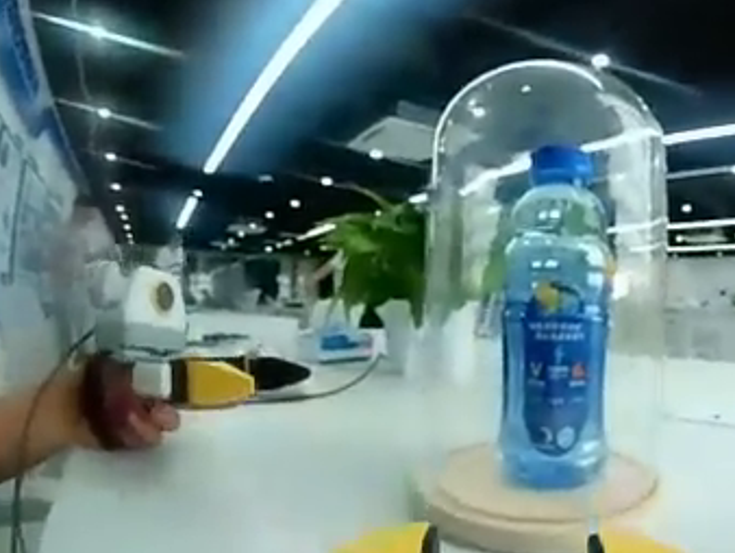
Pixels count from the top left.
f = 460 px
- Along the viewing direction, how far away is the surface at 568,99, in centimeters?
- About 24 centimeters
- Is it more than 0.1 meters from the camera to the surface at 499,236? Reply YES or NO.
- YES
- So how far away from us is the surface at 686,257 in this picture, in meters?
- About 4.52 meters
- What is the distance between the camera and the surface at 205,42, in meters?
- About 3.22 meters
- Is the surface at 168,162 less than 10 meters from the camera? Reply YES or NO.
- YES
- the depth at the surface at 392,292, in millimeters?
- About 734 millimeters
